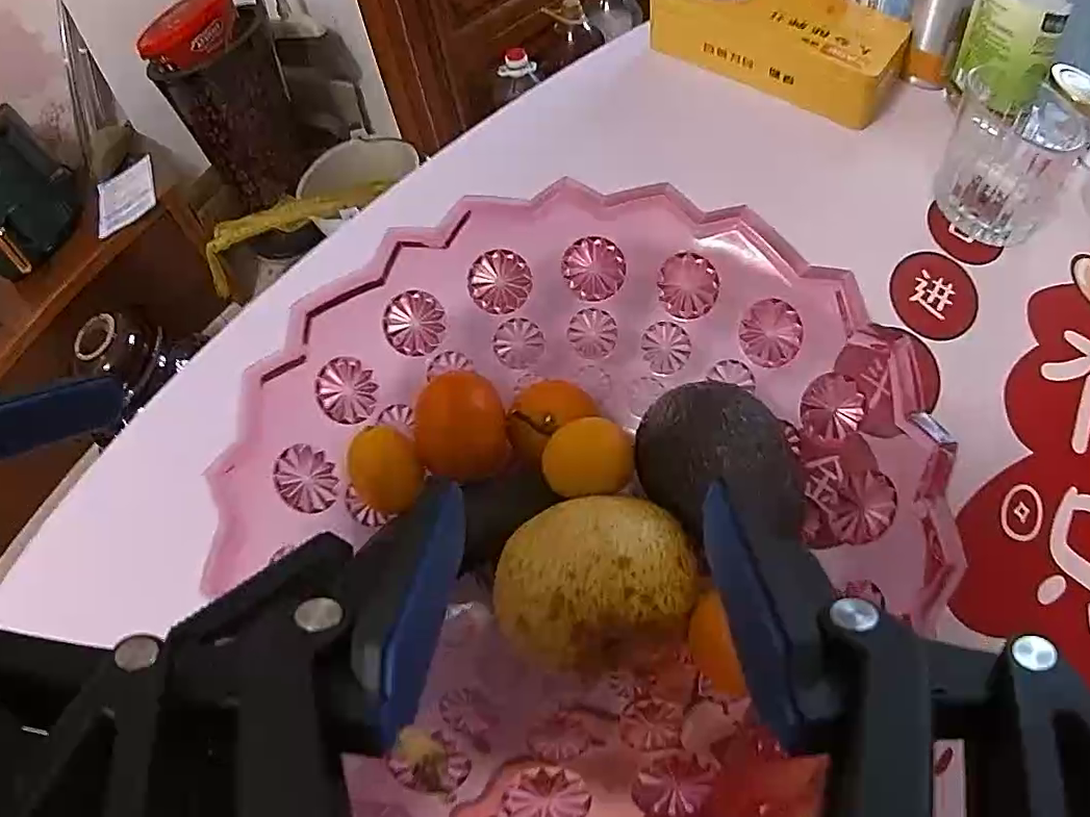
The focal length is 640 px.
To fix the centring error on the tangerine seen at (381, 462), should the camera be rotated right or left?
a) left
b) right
a
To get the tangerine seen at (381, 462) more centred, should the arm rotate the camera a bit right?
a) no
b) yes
a
